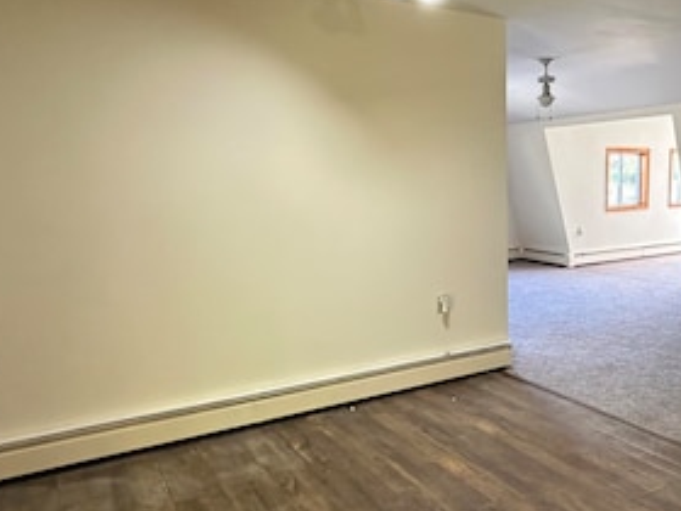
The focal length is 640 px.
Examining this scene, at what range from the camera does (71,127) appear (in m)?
3.15

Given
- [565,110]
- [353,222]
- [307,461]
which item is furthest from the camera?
[565,110]

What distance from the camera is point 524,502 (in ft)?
8.14

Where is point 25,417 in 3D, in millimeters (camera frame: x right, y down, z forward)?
(-1337, 717, 3204)

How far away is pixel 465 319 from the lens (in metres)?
4.03

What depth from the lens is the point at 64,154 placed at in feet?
10.4

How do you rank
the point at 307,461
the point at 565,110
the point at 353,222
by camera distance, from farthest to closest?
the point at 565,110 > the point at 353,222 > the point at 307,461

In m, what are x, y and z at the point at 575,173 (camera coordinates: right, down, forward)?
(3.22, -1.11, 8.29)

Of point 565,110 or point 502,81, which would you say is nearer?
point 502,81

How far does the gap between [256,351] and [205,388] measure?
302mm

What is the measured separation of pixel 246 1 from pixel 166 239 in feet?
4.06

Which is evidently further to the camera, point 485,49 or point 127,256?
point 485,49

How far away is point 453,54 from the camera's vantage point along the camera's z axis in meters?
3.82

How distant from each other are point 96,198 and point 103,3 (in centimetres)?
86

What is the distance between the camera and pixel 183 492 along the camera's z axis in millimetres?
2910

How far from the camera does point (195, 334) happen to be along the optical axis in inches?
135

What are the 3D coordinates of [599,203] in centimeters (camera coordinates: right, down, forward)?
(371, -75, 859)

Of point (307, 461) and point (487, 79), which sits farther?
point (487, 79)

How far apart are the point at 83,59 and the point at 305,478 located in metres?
2.09

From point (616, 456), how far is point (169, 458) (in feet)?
6.89

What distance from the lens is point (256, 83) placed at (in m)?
3.41

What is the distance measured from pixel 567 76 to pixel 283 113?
314 cm

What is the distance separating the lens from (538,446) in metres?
2.96
